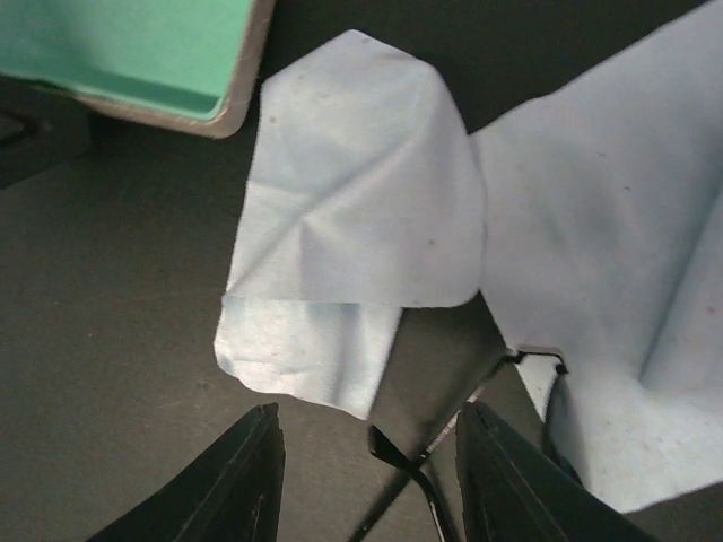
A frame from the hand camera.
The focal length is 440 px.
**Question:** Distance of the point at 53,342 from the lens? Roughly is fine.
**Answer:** ~19 cm

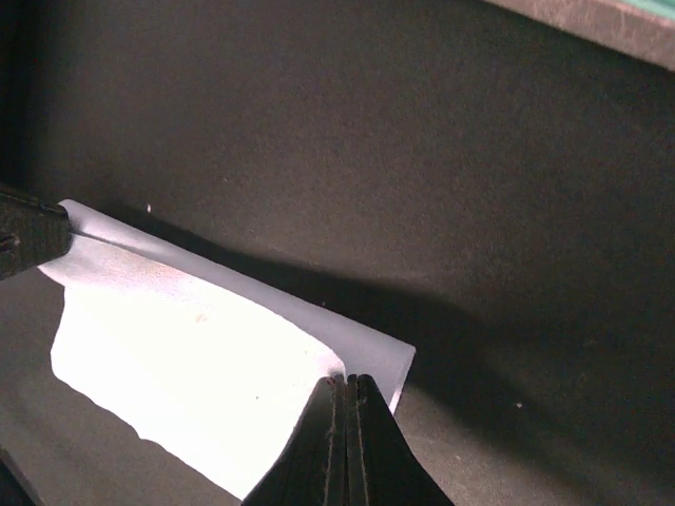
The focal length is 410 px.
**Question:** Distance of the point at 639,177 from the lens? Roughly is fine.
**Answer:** ~10 cm

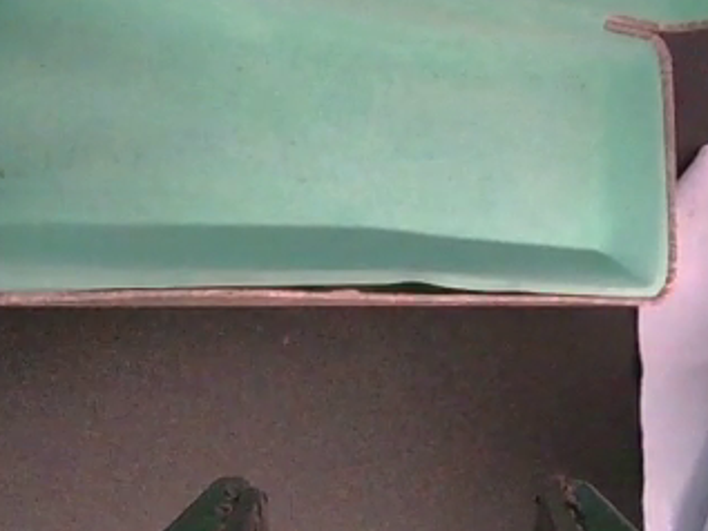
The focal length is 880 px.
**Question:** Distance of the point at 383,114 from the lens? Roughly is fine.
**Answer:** ~19 cm

